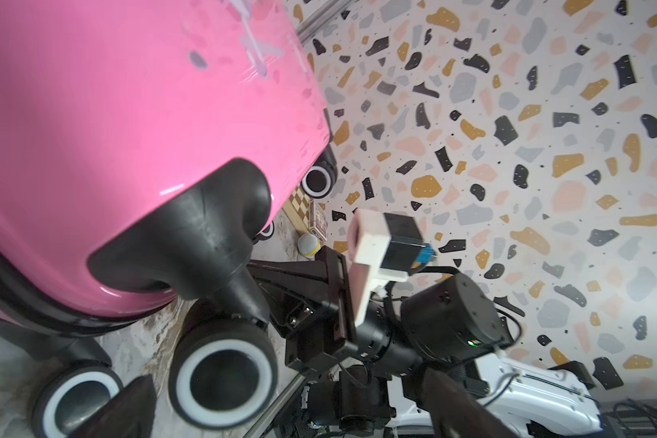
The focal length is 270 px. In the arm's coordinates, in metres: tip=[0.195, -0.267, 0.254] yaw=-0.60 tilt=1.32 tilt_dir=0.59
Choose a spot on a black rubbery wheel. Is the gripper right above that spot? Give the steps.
Black rubbery wheel: at (81, 388)
Spot straight below the gripper: (51, 418)
Error right in the picture: about 0.009 m
Error up in the picture: about 0.017 m
Picture right, in the arm's axes = (cos(yaw), sin(yaw)) = (cos(-0.60), sin(-0.60)) = (0.825, -0.565)
Picture up, in the arm's axes = (-sin(yaw), cos(yaw)) = (0.565, 0.825)
Move = error right * picture right + error up * picture up = 0.009 * (0.825, -0.565) + 0.017 * (0.565, 0.825) = (0.017, 0.009) m
Goal = tip + move = (0.195, -0.267) + (0.017, 0.009) = (0.212, -0.258) m
Distance to move = sqrt(0.017^2 + 0.009^2) = 0.019 m
Lined up (within 0.02 m)? 0.019 < 0.02, so yes
